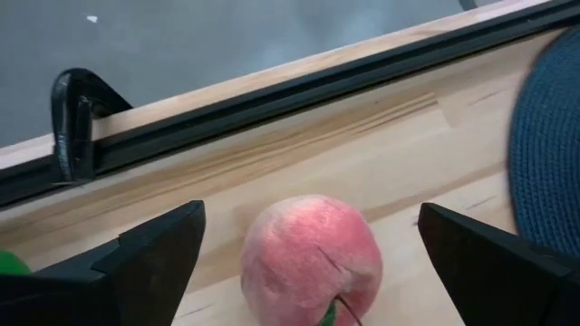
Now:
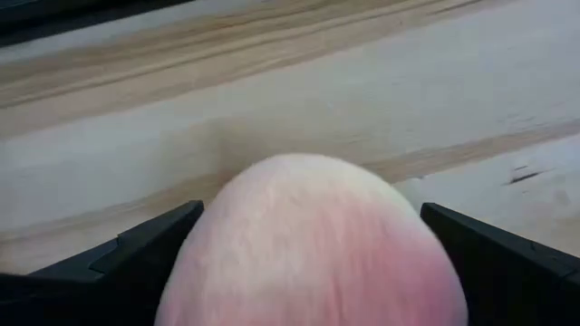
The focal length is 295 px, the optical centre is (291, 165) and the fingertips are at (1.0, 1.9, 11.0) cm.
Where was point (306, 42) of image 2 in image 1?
[285, 156]
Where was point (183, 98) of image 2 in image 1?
[217, 195]
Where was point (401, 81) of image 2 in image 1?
[341, 173]
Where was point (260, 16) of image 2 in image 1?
[258, 145]
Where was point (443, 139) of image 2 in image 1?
[370, 204]
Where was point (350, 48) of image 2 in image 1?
[309, 158]
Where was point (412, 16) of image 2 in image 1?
[344, 137]
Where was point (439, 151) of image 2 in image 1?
[368, 211]
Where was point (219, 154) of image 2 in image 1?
[240, 226]
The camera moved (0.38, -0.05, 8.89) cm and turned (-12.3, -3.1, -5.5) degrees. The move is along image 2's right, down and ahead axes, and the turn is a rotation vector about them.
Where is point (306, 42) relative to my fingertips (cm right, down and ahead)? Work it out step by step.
Match in image 1: (285, 156)
Lens distortion: small
Without the rotation = (285, 156) rotated by (12.3, 3.1, 5.5) degrees = (305, 91)
Parallax in y = 91 - 42 = 49 px
Pixels from centre = 91 - 165 = -74 px
Depth = (focal length * move down - pixels from centre * move ahead) / parallax = (295 * (-0.05) - (-74) * 8.89) / 49 = (-14.75 - (-657.86)) / 49 = 643.11 / 49 = 13.1 cm
Right of the camera = (x - centre x) * depth / focal length = (306 - 291) * 13.1 / 295 = 0.7 cm
Down from the camera = (y - centre y) * depth / focal length = (42 - 165) * 13.1 / 295 = -5.5 cm
Offset = (right, down, depth) - fingertips = (0.7, -5.5, 13.1) - (1.0, 1.9, 11.0) = (-0.3, -7.4, 2.1) cm
If I closed now, would that point be between the fingertips? no
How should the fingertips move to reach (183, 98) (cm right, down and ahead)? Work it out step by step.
Match in image 1: (217, 195)
Lens distortion: small
Without the rotation = (217, 195) rotated by (12.3, 3.1, 5.5) degrees = (234, 125)
Parallax in x = 234 - 183 = 51 px
Pixels from centre = 234 - 291 = -57 px
Depth = (focal length * move right - pixels from centre * move ahead) / parallax = (295 * 0.38 - (-57) * 8.89) / 51 = (112.1 - (-506.73)) / 51 = 618.83 / 51 = 12.1 cm
Right of the camera = (x - centre x) * depth / focal length = (183 - 291) * 12.1 / 295 = -4.4 cm
Down from the camera = (y - centre y) * depth / focal length = (98 - 165) * 12.1 / 295 = -2.7 cm
Offset = (right, down, depth) - fingertips = (-4.4, -2.7, 12.1) - (1.0, 1.9, 11.0) = (-5.4, -4.6, 1.1) cm
If I closed now, would that point be between the fingertips? no
